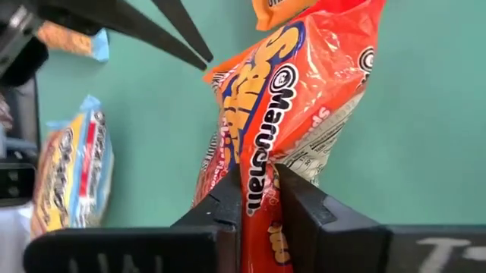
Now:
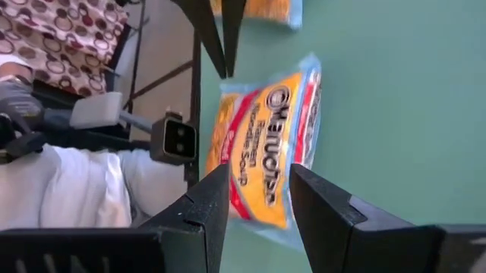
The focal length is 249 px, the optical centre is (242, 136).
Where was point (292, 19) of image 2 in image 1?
[97, 55]
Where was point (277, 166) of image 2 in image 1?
[63, 203]
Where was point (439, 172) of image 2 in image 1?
[192, 182]
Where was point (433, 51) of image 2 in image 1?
[188, 81]
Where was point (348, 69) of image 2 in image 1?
[140, 98]
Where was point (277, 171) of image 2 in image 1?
[64, 208]
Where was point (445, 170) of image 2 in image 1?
[195, 180]
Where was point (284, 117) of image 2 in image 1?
[68, 158]
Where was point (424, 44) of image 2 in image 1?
[183, 74]
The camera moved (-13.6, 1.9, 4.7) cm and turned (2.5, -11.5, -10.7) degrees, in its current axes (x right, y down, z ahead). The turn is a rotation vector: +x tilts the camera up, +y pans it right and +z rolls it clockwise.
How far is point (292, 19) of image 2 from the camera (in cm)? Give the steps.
Same point in image 1: (97, 55)
Lens distortion: small
With the camera's turn undone = (97, 55) rotated by (-2.5, 11.5, 10.7) degrees = (173, 54)
Disparity in x = 173 - 292 = -119 px
Pixels from centre = 173 - 242 = -69 px
Depth = (focal length * move right - pixels from centre * move ahead) / disparity = (249 * (-13.6) - (-69) * 4.7) / (-119) = (-3386.4 - (-324.3)) / (-119) = -3062.1 / (-119) = 25.7 cm
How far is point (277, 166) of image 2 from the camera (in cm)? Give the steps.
Same point in image 1: (63, 203)
Lens distortion: small
With the camera's turn undone = (63, 203) rotated by (-2.5, 11.5, 10.7) degrees = (120, 180)
Disparity in x = 120 - 277 = -157 px
Pixels from centre = 120 - 242 = -122 px
Depth = (focal length * move right - pixels from centre * move ahead) / disparity = (249 * (-13.6) - (-122) * 4.7) / (-157) = (-3386.4 - (-573.4)) / (-157) = -2813 / (-157) = 17.9 cm
